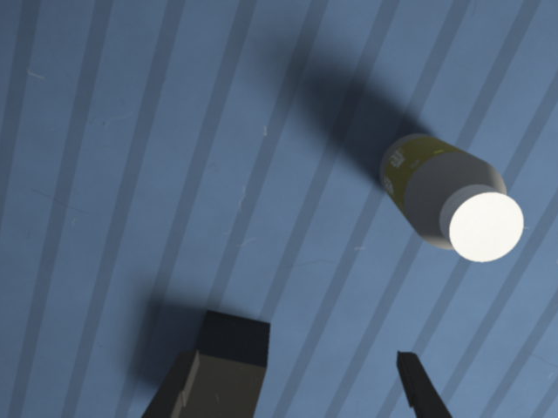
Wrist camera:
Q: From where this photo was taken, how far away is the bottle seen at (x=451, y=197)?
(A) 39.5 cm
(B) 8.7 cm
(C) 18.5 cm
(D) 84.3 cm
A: C
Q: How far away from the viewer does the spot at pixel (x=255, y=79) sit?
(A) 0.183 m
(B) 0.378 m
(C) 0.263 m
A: C
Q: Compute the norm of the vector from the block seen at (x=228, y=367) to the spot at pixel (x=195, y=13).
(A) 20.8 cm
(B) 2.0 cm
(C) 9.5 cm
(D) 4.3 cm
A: A
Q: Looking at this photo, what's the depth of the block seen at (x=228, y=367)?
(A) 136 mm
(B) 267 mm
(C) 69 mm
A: B
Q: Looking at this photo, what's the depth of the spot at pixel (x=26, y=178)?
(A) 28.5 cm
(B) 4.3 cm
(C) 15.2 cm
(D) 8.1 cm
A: A
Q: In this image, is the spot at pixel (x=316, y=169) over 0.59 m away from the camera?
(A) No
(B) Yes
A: A
